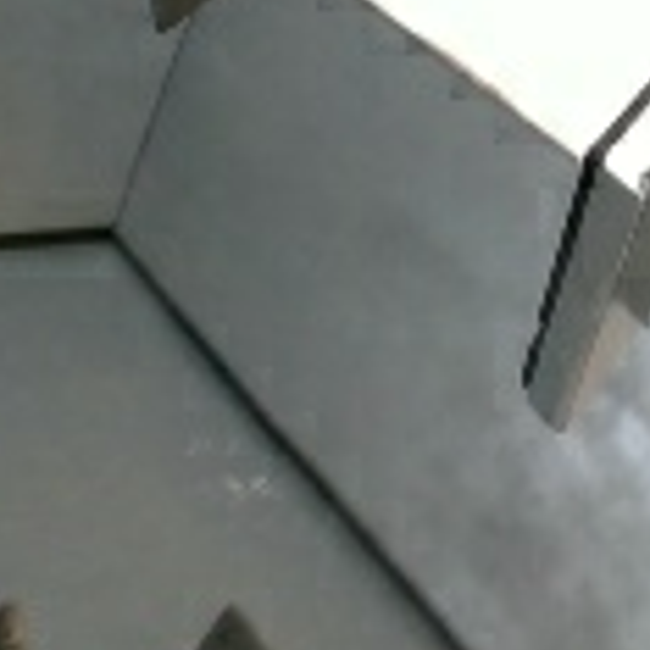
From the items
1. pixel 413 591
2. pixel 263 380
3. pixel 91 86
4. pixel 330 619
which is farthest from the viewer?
pixel 91 86

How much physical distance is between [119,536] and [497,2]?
0.403m

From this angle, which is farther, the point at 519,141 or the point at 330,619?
the point at 519,141

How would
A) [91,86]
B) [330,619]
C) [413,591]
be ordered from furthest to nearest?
[91,86] > [413,591] > [330,619]

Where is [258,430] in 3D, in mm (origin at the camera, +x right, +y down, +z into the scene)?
(-36, 43, 470)

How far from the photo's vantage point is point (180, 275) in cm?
51.7

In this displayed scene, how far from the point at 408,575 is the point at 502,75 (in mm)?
306

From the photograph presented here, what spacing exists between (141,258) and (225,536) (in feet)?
0.585

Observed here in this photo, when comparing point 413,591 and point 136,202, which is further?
point 136,202

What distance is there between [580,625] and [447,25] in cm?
36.2

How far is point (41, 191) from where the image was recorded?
50.7 cm

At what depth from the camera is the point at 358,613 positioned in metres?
0.401

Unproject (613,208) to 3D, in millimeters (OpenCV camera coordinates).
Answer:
(36, -11, 110)

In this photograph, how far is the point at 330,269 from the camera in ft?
1.621

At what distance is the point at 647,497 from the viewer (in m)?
0.408

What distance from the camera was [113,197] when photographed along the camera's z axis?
54.4 centimetres

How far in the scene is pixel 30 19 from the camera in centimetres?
50.8

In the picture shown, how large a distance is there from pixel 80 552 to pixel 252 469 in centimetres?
11.0

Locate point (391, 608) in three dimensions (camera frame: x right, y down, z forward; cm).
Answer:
(3.1, 10.1, 41.2)

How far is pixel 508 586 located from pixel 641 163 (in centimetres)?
31.8

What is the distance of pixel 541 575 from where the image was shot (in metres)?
0.404

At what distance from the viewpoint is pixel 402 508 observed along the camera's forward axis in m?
0.430

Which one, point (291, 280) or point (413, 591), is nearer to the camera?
point (413, 591)
